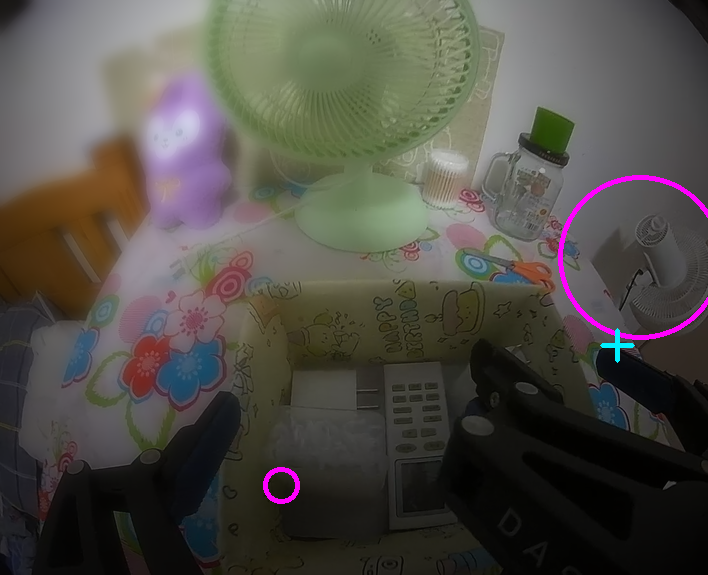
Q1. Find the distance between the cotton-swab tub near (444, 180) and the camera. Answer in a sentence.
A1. I'd estimate 38.0 cm.

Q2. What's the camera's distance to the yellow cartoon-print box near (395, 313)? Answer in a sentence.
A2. The depth is 18.5 cm.

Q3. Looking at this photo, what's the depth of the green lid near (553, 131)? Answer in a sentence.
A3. The green lid near (553, 131) sits about 26.4 cm away.

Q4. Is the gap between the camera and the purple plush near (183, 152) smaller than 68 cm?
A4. yes

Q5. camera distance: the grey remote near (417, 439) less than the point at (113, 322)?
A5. yes

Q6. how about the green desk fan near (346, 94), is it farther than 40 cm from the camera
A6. no

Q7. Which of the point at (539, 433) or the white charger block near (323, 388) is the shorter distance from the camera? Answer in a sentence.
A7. The point at (539, 433) is closest.

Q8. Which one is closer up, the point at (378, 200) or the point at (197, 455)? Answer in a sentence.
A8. That's the point at (197, 455).

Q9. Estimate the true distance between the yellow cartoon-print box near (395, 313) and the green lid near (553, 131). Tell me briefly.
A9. Around 30.8 cm.

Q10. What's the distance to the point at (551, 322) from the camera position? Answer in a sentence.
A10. I'd say 16.6 cm.

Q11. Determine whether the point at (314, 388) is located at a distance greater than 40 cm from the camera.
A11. no

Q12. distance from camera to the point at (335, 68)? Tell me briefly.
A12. About 16.1 cm from the camera.

